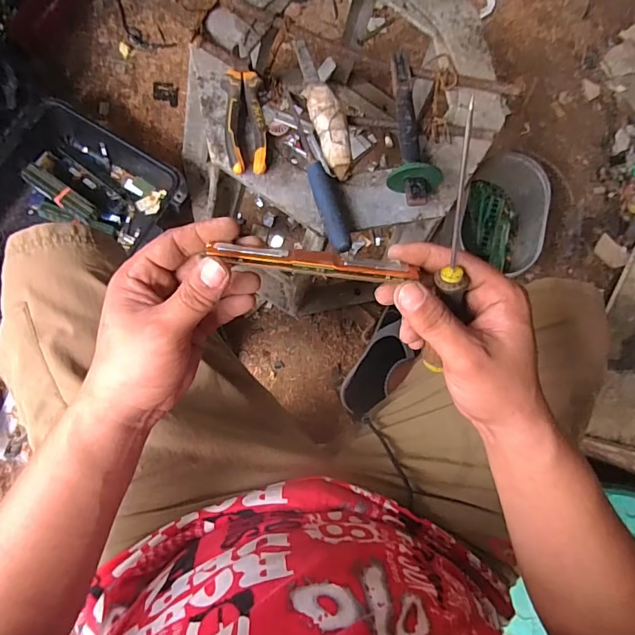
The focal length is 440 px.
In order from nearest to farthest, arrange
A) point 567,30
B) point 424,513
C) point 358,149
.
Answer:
point 424,513 < point 358,149 < point 567,30

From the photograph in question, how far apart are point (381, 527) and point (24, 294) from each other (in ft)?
1.12

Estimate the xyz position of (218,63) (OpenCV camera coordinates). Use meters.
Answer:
(-0.121, -0.310, 0.539)

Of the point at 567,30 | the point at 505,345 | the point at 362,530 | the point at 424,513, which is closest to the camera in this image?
the point at 505,345

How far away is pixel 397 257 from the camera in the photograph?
0.910 ft

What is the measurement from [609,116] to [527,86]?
0.731ft

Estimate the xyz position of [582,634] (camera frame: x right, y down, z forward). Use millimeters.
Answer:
(171, 205, 286)

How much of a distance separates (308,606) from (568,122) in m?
1.14

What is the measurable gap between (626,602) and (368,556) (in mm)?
158

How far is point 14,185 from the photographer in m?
0.77

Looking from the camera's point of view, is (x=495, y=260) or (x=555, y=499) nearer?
(x=555, y=499)

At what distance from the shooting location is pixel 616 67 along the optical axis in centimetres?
106.9

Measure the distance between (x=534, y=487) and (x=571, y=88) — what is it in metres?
1.10

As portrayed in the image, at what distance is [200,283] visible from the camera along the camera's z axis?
24.9 cm

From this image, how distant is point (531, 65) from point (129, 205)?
95.6 centimetres

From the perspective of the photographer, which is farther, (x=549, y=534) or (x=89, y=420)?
(x=549, y=534)

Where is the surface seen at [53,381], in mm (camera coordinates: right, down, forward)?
(-216, 52, 361)

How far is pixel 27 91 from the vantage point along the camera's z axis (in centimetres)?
74.0

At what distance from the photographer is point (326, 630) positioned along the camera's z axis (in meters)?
0.25

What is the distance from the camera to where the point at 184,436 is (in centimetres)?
38.0

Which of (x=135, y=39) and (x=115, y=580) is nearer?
(x=115, y=580)

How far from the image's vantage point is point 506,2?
1.05 m

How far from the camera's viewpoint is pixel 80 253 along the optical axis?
0.38 m
